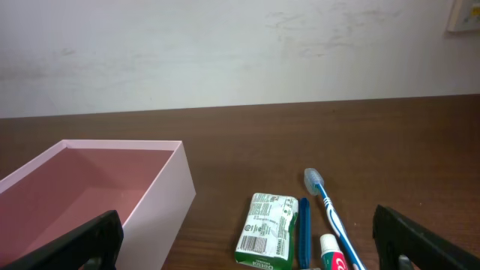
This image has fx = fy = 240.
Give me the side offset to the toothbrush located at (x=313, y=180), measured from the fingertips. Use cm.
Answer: I'd say 10.0 cm to the right.
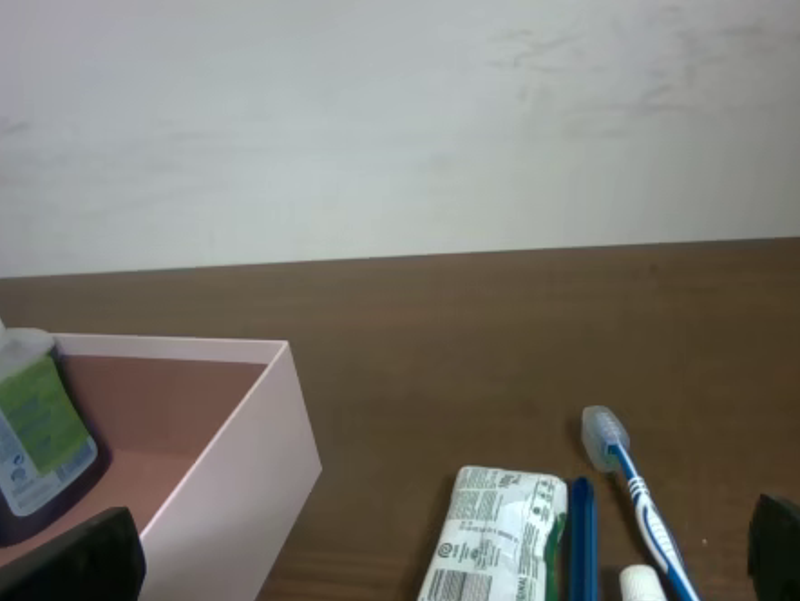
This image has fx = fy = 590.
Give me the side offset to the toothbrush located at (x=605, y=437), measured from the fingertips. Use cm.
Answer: I'd say 10.0 cm to the right.
